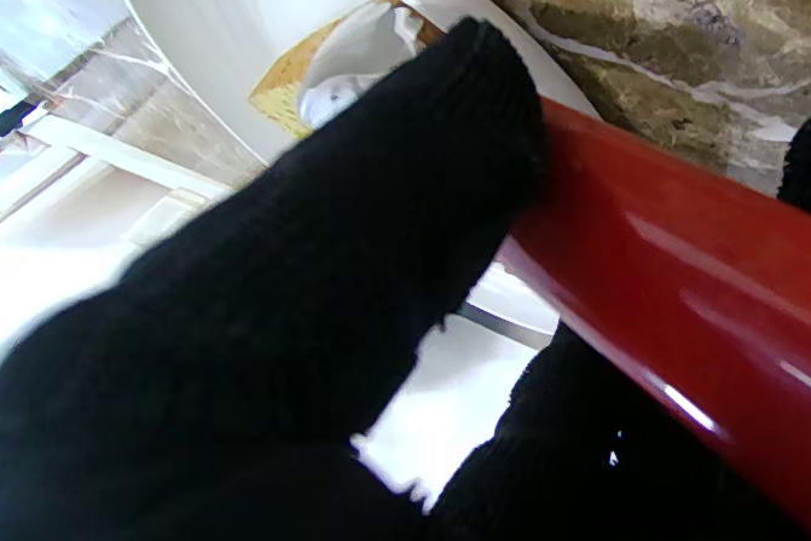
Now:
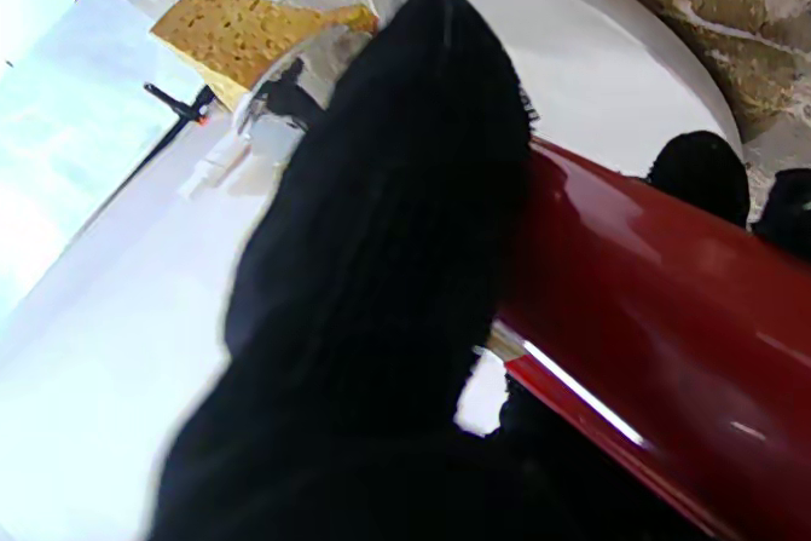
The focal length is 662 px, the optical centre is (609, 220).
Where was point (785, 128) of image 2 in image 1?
hidden
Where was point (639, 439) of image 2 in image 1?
moved
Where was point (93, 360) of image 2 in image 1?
out of view
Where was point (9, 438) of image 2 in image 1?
out of view
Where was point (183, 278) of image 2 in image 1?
out of view
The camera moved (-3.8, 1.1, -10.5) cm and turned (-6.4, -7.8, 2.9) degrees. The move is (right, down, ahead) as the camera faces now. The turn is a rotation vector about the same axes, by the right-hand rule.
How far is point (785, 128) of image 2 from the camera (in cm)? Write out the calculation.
Same point in image 1: hidden, so can't triangulate
Depth ~ 36.0 cm
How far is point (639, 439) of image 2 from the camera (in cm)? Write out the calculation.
Same point in image 1: it moved, so can't triangulate
Depth ~ 8.2 cm
